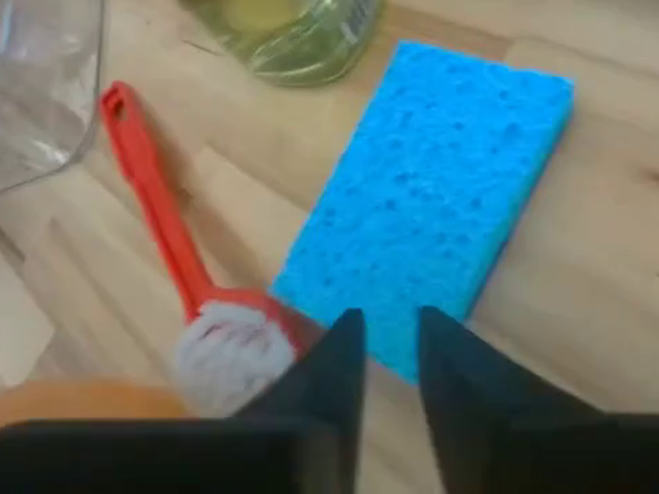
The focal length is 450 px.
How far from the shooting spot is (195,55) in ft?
0.744

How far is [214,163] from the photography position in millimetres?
205

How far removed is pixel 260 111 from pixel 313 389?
16.0cm

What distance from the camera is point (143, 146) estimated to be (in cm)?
21.0

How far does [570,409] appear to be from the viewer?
0.059 meters

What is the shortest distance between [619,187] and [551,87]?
37 mm

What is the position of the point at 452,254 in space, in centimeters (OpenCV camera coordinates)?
(3.8, 0.2, 13.5)

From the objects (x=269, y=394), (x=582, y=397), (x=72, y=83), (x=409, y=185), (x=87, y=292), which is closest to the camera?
(x=269, y=394)

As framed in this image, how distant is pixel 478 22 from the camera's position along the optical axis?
0.162 m

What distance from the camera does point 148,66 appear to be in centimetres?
24.1

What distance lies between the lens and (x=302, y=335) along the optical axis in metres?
0.150

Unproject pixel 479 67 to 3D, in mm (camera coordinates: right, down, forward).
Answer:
(49, -58, 143)

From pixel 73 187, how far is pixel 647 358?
26.8 cm

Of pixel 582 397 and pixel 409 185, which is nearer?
pixel 582 397

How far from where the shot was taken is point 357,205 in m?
0.153

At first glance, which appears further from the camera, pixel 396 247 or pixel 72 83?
pixel 72 83

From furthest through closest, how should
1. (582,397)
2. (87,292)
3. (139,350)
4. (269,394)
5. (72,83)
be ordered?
(72,83), (87,292), (139,350), (582,397), (269,394)

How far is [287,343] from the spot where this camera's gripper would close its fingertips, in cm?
4.4

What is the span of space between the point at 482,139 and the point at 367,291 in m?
0.061

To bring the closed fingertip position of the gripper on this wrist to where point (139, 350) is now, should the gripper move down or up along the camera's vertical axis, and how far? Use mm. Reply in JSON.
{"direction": "down", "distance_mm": 27}

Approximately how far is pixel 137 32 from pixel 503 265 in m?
0.233

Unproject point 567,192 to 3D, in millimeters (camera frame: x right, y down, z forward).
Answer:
(75, -17, 136)

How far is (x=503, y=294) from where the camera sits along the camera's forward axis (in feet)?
0.454

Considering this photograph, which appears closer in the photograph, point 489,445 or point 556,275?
point 489,445

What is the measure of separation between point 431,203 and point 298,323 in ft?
0.197

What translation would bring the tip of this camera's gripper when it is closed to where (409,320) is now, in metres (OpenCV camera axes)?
(0.009, 0.003, 0.027)

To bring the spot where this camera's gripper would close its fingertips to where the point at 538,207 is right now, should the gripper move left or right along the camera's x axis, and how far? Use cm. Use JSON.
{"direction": "right", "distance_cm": 5.1}
